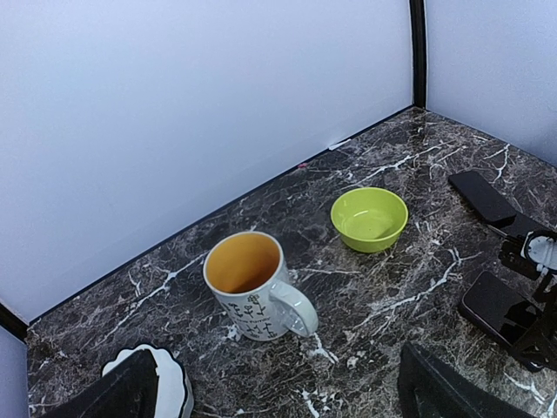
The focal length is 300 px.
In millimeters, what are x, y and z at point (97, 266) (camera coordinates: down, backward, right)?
(109, -514, -341)

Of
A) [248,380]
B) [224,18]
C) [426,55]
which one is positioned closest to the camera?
[248,380]

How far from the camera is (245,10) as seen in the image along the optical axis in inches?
17.35

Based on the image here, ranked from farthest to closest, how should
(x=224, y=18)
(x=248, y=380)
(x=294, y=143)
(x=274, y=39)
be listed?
(x=294, y=143), (x=274, y=39), (x=224, y=18), (x=248, y=380)

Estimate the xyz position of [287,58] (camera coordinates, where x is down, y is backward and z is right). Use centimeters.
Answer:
(-29.4, -52.9, 3.2)

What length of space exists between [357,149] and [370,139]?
50 millimetres

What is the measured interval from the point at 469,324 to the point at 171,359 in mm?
373

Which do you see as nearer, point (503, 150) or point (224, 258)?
point (224, 258)

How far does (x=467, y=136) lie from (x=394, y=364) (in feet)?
1.850

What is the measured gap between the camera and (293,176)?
61.0 cm

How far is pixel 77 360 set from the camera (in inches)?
14.66

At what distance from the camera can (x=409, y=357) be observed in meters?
0.085

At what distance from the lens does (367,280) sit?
39.0cm

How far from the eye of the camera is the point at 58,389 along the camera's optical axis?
333 mm

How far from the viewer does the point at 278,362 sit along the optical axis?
1.089 feet

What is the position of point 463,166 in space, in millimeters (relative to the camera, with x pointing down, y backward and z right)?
(-89, -515, 389)

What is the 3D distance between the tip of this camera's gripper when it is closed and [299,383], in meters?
0.261

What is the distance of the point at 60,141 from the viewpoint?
384 millimetres

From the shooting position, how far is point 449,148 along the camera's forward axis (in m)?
0.568

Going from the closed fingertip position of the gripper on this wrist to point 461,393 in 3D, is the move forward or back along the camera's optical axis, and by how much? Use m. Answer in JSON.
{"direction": "back", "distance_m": 0.036}

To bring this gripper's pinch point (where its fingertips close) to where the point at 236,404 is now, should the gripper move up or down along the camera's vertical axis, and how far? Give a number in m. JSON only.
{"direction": "down", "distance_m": 0.174}

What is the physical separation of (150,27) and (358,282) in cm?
49.2

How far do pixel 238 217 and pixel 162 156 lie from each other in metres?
0.177

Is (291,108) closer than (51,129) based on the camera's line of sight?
No

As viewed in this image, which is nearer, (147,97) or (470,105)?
(147,97)

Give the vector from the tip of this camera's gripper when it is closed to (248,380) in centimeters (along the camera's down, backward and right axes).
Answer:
(15.1, -22.8, -3.0)

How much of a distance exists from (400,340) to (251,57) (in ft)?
1.660
